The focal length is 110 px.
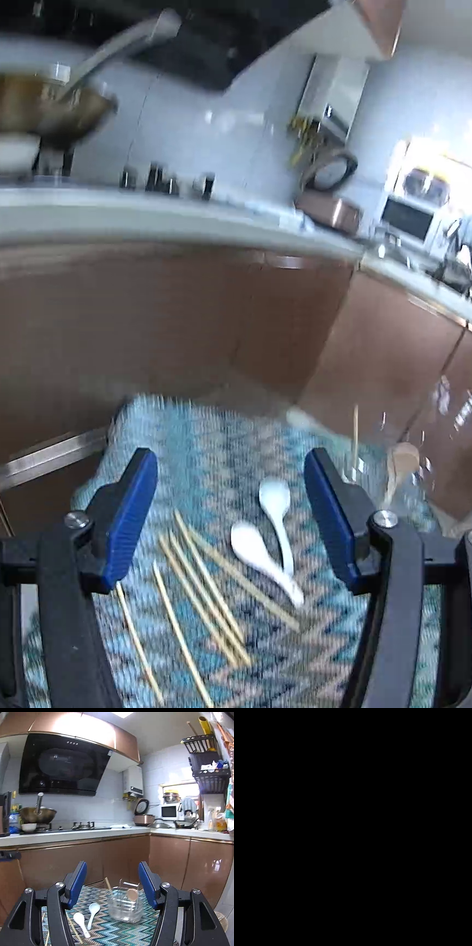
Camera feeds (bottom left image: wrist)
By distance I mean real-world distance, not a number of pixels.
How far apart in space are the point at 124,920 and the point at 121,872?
1.929ft

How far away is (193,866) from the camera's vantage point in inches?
31.04

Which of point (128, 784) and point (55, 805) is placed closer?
point (55, 805)

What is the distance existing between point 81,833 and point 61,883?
625 mm

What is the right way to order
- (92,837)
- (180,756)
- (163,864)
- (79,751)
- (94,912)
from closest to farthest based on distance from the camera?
(94,912) → (92,837) → (79,751) → (163,864) → (180,756)

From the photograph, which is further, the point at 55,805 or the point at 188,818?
the point at 188,818

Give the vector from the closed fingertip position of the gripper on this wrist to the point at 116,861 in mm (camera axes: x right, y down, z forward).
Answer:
(4, 223, 753)

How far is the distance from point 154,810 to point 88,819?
1.051 metres

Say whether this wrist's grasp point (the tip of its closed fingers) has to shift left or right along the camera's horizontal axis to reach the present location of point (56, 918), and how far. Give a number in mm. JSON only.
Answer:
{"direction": "left", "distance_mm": 27}

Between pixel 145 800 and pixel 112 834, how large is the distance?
1.085m

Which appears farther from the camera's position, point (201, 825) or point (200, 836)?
point (201, 825)

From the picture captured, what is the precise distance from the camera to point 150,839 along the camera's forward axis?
1163 mm

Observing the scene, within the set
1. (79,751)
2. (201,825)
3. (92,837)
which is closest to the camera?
(92,837)

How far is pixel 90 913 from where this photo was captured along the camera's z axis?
38.1 cm

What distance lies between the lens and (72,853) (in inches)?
25.04

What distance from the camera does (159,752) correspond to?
4.986ft

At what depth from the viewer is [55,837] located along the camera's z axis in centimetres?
56.0

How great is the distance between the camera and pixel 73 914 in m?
0.360

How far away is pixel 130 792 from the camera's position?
61.93 inches

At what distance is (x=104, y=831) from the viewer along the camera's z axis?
77.7 centimetres

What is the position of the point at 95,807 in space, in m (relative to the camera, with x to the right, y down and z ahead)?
(-0.276, -0.273, 1.368)

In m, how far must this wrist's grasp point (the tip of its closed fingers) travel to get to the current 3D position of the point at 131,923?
0.394

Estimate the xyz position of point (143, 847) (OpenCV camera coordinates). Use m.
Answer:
(0.278, 0.190, 1.111)

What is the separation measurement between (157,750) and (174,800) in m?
1.018

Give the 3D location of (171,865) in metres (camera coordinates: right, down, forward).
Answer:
(0.545, 0.354, 0.967)

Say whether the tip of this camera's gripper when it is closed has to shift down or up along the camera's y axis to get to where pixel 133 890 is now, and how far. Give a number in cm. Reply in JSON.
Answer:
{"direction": "down", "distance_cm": 18.6}

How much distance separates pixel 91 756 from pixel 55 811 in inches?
25.00
